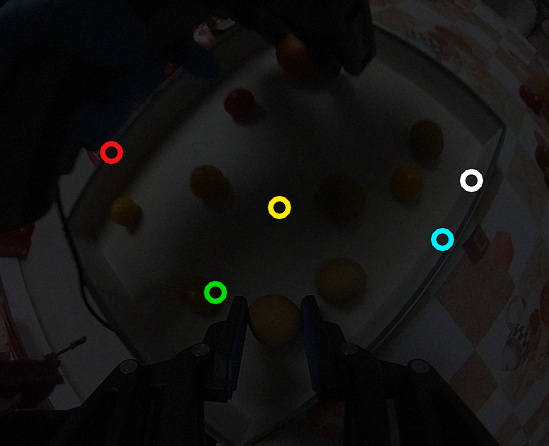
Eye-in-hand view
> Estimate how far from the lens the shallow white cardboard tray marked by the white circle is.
5.0 inches
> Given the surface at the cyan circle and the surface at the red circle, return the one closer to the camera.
the surface at the cyan circle
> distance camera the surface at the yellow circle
5.8 inches
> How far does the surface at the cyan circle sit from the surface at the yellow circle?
4.0 inches
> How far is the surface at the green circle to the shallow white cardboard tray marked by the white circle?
7.5 inches
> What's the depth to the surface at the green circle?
5.5 inches
